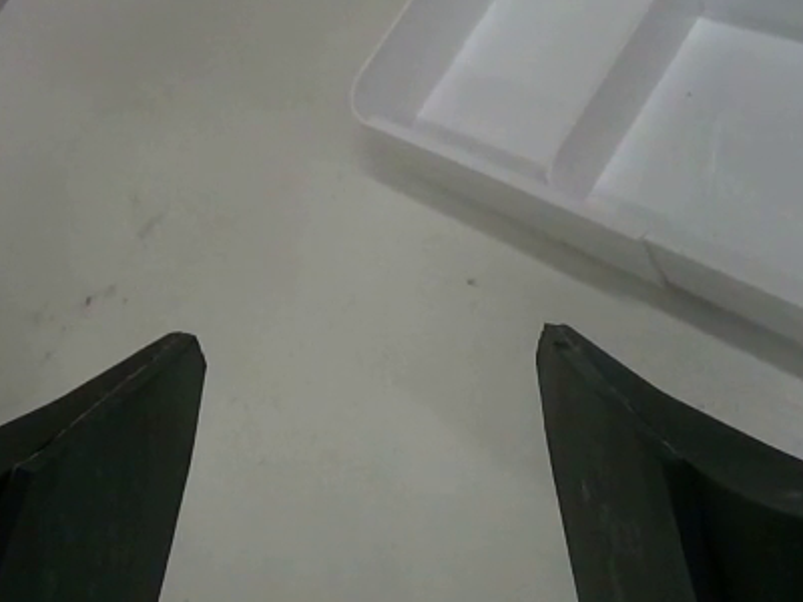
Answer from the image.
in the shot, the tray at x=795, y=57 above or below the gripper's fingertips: Above.
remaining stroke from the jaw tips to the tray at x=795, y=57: 0.141 m.
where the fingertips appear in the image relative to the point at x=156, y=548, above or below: Above.
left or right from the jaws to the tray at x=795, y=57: Right.
